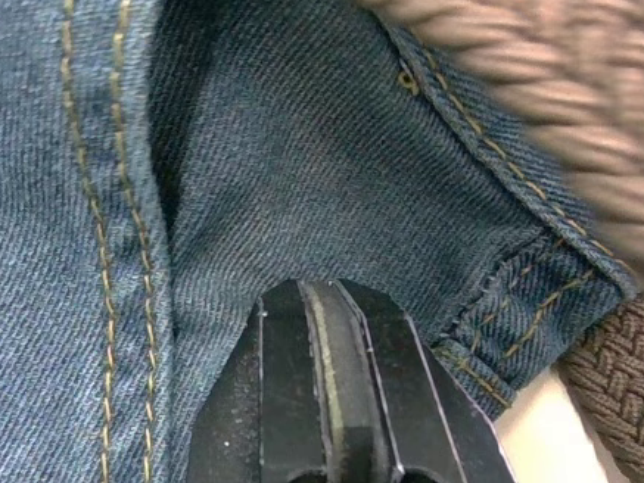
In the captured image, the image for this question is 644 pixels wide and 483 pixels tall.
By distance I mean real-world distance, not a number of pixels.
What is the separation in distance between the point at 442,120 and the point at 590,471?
0.079 m

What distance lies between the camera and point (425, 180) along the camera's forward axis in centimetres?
10.3

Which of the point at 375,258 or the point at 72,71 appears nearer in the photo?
the point at 72,71

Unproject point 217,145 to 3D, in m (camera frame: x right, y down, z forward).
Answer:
(-0.016, -0.015, 0.090)

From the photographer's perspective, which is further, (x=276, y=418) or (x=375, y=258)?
(x=375, y=258)

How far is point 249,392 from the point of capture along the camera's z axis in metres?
0.062

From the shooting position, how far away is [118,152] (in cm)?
7.7

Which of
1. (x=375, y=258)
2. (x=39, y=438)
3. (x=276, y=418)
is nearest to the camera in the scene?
(x=276, y=418)

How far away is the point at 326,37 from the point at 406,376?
0.183 feet

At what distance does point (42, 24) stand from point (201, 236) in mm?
36

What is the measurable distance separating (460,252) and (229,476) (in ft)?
0.212

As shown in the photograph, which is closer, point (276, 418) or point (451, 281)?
point (276, 418)

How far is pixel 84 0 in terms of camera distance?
0.230 feet

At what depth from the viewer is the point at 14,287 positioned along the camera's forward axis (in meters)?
0.083

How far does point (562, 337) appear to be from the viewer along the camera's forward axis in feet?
0.359

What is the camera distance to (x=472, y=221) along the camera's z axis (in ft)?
0.346

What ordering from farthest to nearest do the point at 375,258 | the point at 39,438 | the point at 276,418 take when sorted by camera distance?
the point at 375,258 > the point at 39,438 > the point at 276,418

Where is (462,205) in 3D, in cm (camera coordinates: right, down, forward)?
(2.4, -0.6, 10.5)

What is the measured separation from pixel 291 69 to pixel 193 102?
0.66 inches

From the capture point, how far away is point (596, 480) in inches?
4.78

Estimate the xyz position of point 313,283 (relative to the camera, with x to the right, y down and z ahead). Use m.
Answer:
(-0.001, 0.006, 0.077)

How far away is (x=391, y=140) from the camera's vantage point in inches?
3.98

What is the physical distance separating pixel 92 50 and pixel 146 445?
54mm
